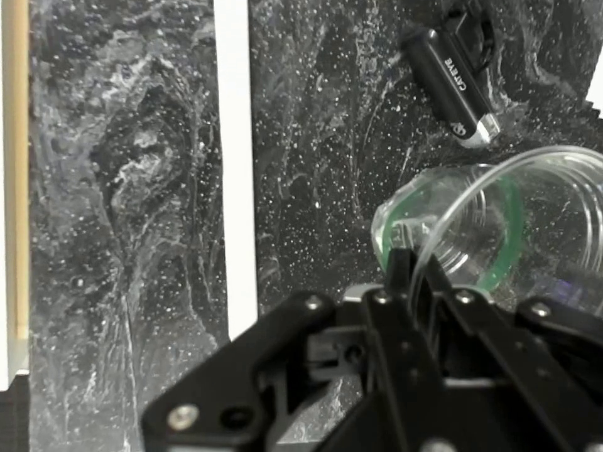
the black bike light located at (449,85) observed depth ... 276 mm.
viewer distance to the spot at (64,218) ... 276 mm.
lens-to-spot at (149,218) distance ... 287 mm.
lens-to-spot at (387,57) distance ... 291 mm.
